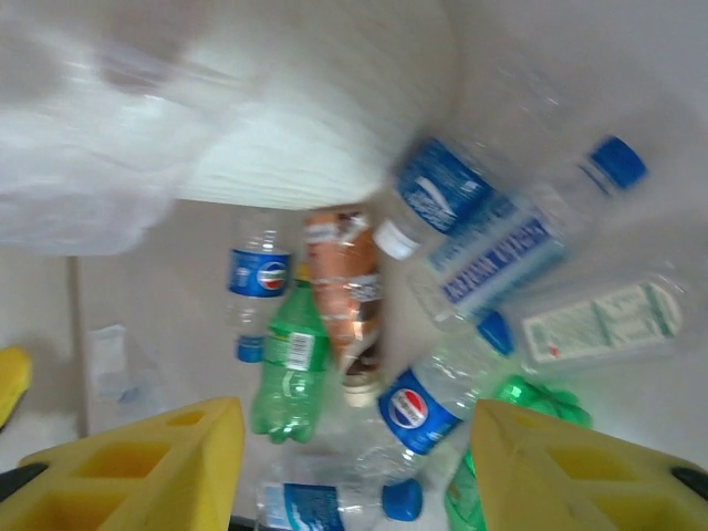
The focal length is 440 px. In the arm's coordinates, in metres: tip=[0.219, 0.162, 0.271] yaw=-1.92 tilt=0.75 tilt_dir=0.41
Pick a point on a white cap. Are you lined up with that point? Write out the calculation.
White cap: pixel (389, 238)
Where the gripper would land if it went straight down: (537, 337)
Offset right in the image ≈ -0.108 m
Offset up in the image ≈ 0.067 m
Image right, in the arm's axes = (cos(yaw), sin(yaw)) = (cos(-1.92), sin(-1.92)) = (-0.342, -0.940)
Image up, in the arm's axes = (-sin(yaw), cos(yaw)) = (0.940, -0.342)
Move = offset right × image right + offset up × image up = -0.108 × (-0.342, -0.940) + 0.067 × (0.940, -0.342) = (0.100, 0.079) m
Target = tip + move = (0.219, 0.162) + (0.100, 0.079) = (0.319, 0.241) m
Length of the move = √(0.100² + 0.079²) = 0.127 m
Lined up (within 0.02 m)? 0.127 ≥ 0.02, so no
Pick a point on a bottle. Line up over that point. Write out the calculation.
Bottle: pixel (289, 398)
Where the gripper would land if it went straight down: (537, 337)
Offset right in the image ≈ -0.201 m
Offset up in the image ≈ -0.067 m
Image right, in the arm's axes = (cos(yaw), sin(yaw)) = (cos(-1.92), sin(-1.92)) = (-0.342, -0.940)
Image up, in the arm's axes = (-sin(yaw), cos(yaw)) = (0.940, -0.342)
Move = offset right × image right + offset up × image up = -0.201 × (-0.342, -0.940) + (-0.067) × (0.940, -0.342) = (0.006, 0.212) m
Target = tip + move = (0.219, 0.162) + (0.006, 0.212) = (0.225, 0.374) m
Length of the move = √(0.006² + 0.212²) = 0.212 m
Already lined up (within 0.02 m)? 0.212 ≥ 0.02, so no
